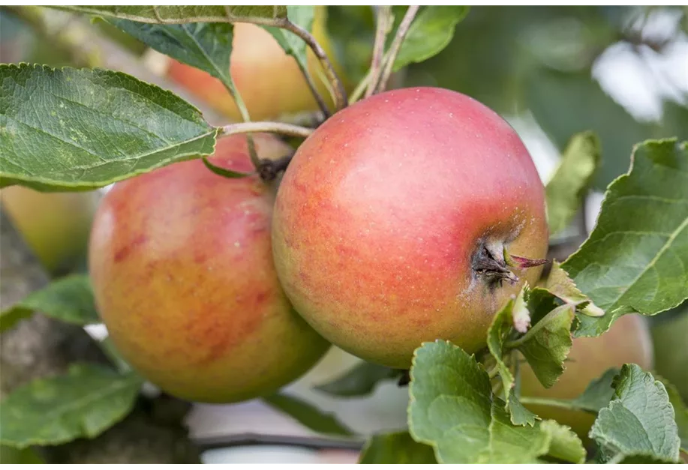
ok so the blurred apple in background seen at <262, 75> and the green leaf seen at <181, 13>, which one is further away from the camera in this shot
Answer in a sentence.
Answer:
I think the blurred apple in background.
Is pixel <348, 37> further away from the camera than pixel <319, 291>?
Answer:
Yes
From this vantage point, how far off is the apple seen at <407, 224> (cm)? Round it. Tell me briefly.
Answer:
Estimated at 26 cm.
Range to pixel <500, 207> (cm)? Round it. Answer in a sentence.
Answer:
I'd estimate 26 cm.
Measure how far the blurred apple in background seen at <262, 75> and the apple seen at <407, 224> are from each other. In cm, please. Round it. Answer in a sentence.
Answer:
The distance is about 20 cm.
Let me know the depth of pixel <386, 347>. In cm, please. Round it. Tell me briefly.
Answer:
Depth: 27 cm.
